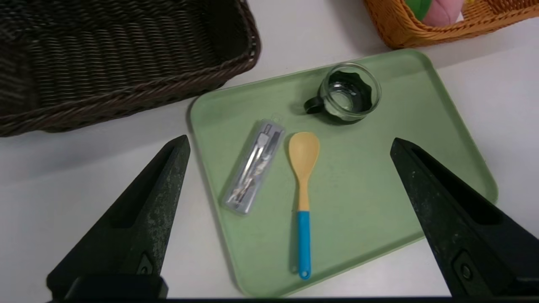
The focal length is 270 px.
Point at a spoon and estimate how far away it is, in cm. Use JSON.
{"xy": [304, 146], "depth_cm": 36.1}
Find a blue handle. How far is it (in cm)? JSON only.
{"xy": [304, 220], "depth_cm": 32.6}
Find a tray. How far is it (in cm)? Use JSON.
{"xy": [364, 220], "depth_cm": 35.1}
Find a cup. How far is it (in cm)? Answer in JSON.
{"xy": [348, 87], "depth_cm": 39.0}
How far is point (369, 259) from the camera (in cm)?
33.3
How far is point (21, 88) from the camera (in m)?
0.314
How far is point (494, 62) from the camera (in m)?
0.466
